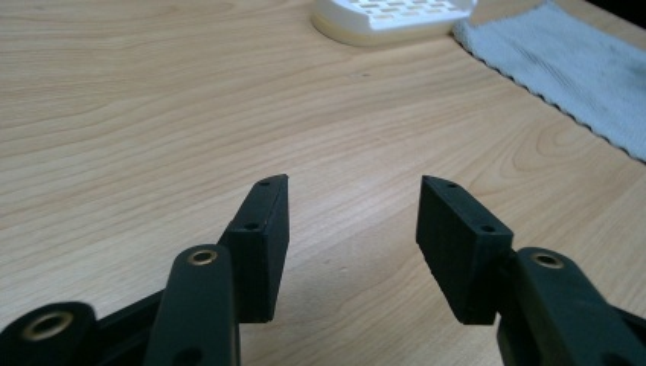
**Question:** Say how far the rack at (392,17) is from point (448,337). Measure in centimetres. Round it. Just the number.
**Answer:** 23

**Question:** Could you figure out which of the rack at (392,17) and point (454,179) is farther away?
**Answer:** rack at (392,17)

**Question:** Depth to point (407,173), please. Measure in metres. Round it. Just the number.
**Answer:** 0.18

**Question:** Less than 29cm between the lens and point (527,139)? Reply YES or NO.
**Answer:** YES

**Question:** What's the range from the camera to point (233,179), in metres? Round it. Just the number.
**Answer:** 0.15

